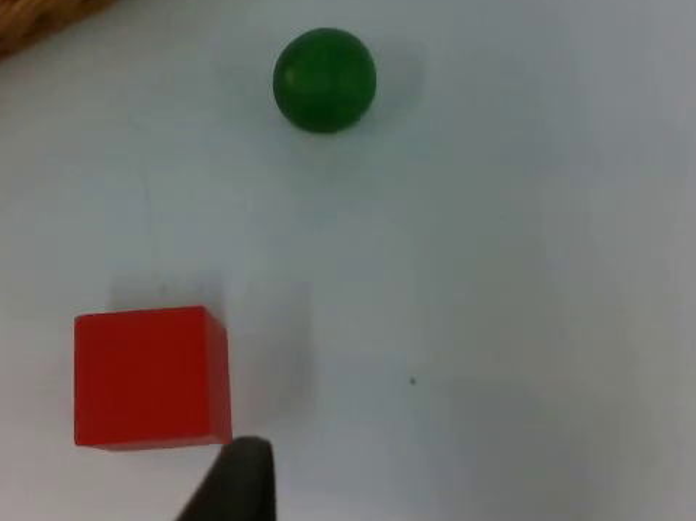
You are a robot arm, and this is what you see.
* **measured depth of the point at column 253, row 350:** 36.7 cm.
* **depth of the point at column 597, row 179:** 38.1 cm.
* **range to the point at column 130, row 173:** 39.0 cm.
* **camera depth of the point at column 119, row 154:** 39.3 cm.
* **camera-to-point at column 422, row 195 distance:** 38.2 cm.
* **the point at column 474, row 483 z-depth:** 34.9 cm.
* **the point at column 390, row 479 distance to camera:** 35.1 cm.
